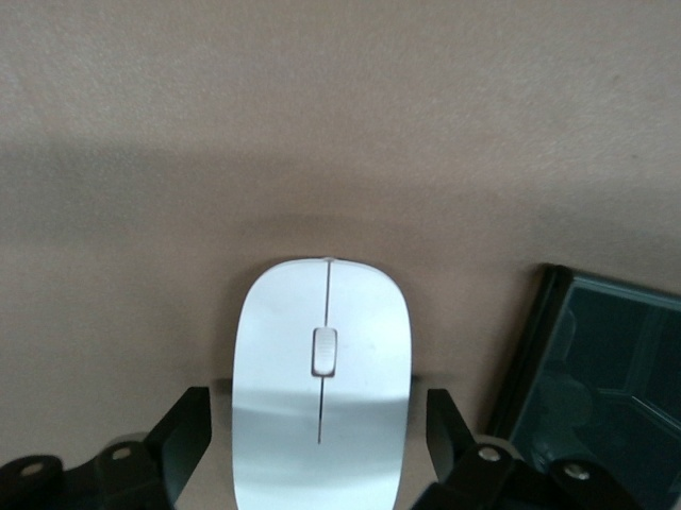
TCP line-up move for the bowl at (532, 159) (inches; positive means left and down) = No bowl in this image
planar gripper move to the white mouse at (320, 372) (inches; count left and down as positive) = (-0.1, -1.3)
